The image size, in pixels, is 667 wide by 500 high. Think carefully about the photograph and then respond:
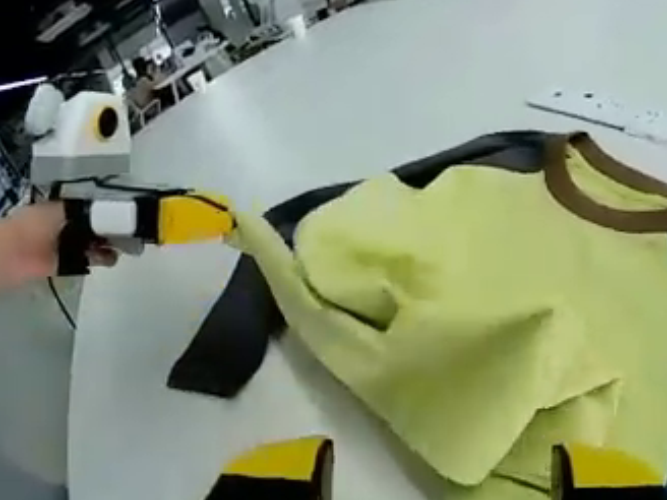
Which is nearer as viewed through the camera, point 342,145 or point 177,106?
point 342,145

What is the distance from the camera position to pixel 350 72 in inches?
29.93

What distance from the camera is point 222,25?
16.835 feet

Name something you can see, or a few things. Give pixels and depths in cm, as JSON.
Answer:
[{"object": "dark panel", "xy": [226, 330], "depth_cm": 32.2}, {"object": "brown collar", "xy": [564, 185], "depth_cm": 26.8}]

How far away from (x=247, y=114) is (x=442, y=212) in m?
0.650

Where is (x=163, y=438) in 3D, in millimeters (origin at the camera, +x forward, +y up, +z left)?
(274, -132, 129)

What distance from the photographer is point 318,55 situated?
3.387 feet

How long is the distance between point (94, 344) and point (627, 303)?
0.504m

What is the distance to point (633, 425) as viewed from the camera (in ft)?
0.453

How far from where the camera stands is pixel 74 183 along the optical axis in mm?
267

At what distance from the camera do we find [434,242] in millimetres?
271

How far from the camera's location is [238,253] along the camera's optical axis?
16.26 inches

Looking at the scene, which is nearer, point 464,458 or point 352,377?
point 464,458

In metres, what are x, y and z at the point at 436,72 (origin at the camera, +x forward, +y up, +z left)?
(0.570, 0.257, -0.138)

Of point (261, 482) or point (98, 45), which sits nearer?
point (261, 482)

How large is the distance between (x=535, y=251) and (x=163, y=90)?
484.2 centimetres

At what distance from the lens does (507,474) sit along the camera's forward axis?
151 mm

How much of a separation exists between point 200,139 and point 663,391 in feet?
2.931
